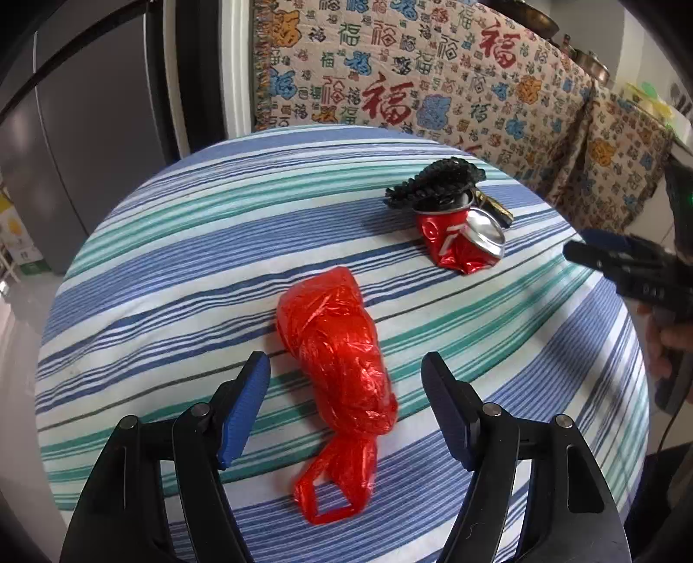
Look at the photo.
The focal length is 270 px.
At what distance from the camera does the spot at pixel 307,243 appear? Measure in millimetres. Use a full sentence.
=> The distance between the lens and the spot at pixel 307,243 is 198 millimetres.
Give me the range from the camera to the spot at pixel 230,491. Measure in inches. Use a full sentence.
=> The spot at pixel 230,491 sits 3.6 inches from the camera.
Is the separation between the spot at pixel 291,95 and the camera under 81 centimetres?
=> Yes.
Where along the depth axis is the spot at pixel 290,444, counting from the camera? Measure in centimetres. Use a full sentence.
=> The spot at pixel 290,444 has a depth from the camera of 11.3 centimetres.
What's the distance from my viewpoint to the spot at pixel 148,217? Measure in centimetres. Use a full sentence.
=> The spot at pixel 148,217 lies at roughly 20.3 centimetres from the camera.
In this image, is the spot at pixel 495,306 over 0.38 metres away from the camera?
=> No.
